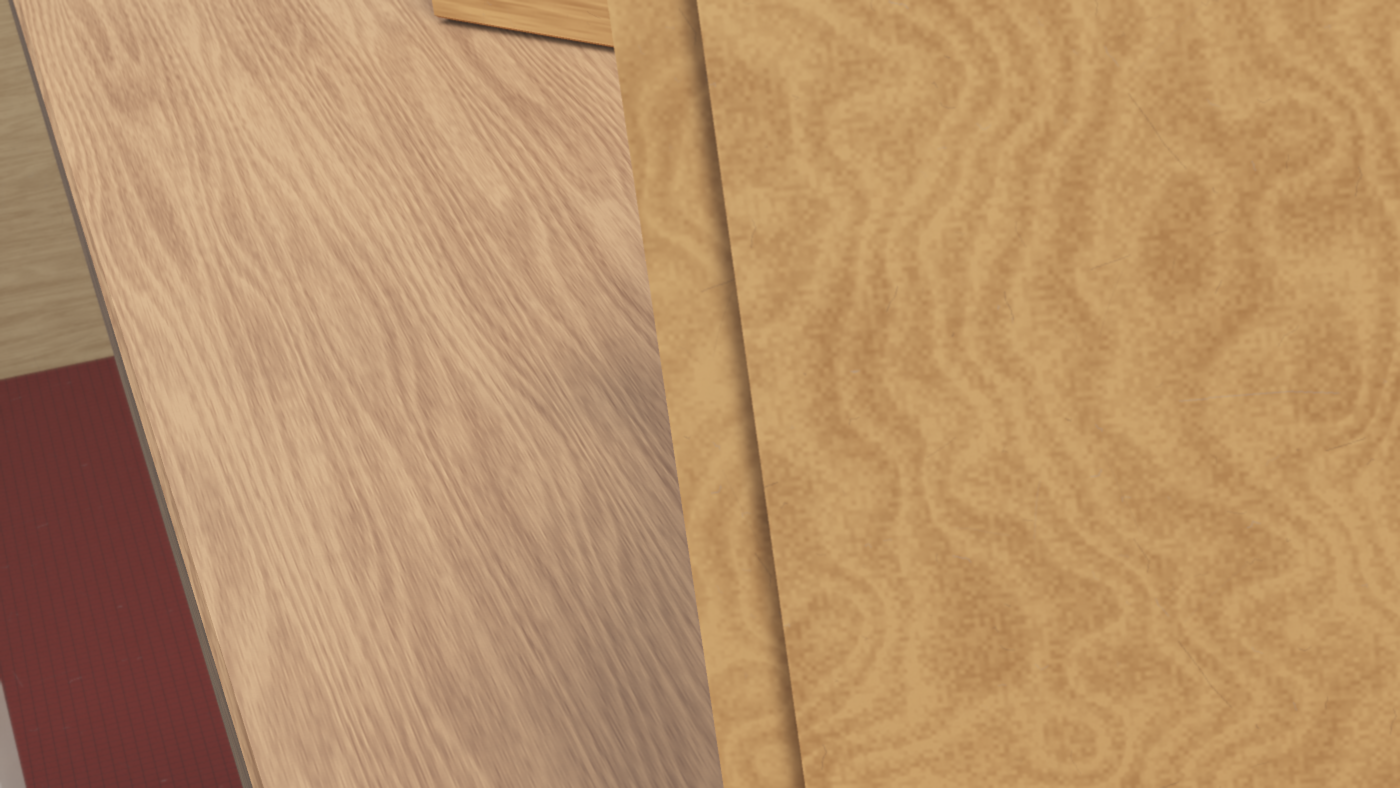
Query: Estimate the extra distance from the camera to pixel (177, 573) compared with pixel (151, 160). Use millimeters.
Result: 2033 mm.
Query: Pixel (1161, 291) is how far from pixel (1190, 686)? Use millimeters.
Result: 69 mm.
Query: For pixel (1190, 686) and pixel (665, 484), whose distance to the camera is larger?
Result: Pixel (665, 484).
Query: Depth to pixel (982, 373), please. Use millimeters.
Result: 545 mm.
